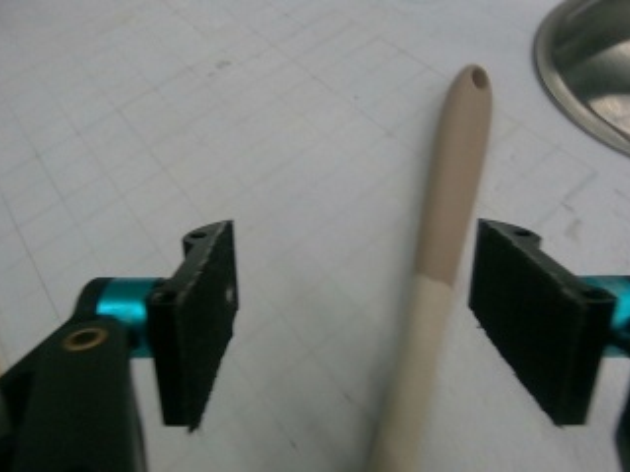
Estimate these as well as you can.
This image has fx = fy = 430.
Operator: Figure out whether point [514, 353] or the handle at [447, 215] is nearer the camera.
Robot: Point [514, 353] is closest.
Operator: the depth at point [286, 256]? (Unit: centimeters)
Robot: Somewhere near 17.9 centimeters.
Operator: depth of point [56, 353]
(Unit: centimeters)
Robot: I'd estimate 6.3 centimeters.
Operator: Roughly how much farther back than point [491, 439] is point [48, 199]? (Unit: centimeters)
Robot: Roughly 7.2 centimeters.
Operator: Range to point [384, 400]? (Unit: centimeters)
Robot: It's 14.6 centimeters away.
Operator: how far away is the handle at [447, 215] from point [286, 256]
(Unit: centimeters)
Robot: They're about 6.9 centimeters apart.
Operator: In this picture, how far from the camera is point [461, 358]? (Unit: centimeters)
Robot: I'd estimate 15.1 centimeters.
